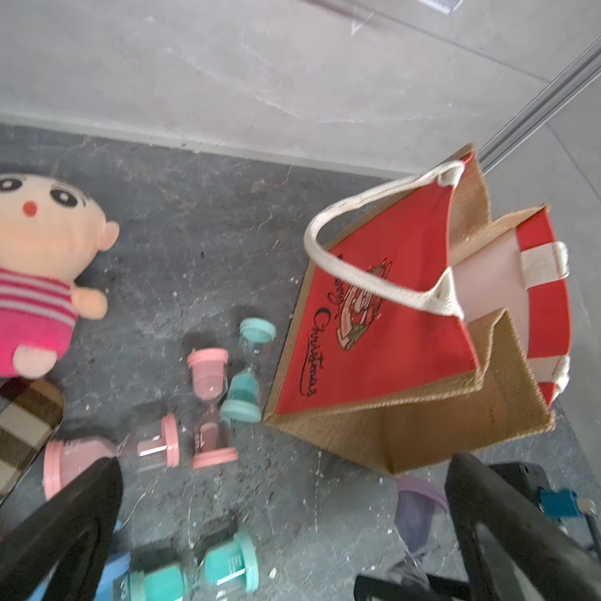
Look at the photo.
Question: Width across the bag at x=404, y=383, please.
Answer: About 0.296 m

